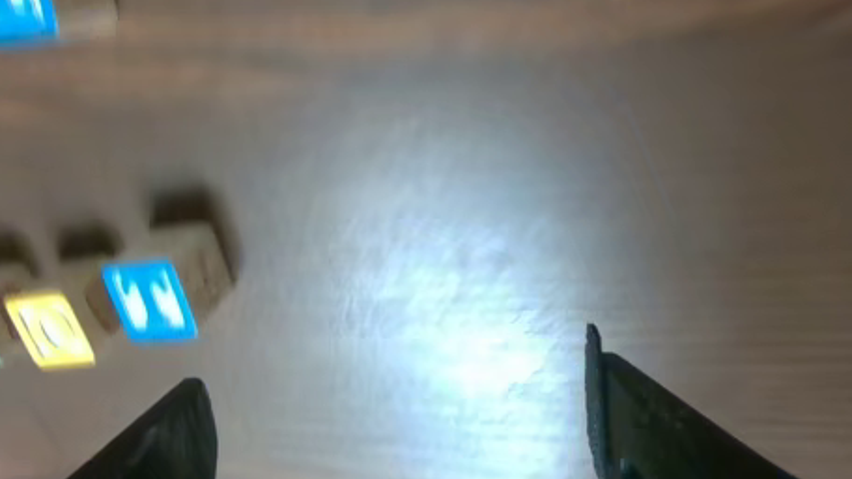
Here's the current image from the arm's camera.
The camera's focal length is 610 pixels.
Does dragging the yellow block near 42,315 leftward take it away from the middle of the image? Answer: yes
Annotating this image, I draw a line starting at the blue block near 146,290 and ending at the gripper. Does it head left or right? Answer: right
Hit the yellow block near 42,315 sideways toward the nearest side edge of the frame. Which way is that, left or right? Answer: left
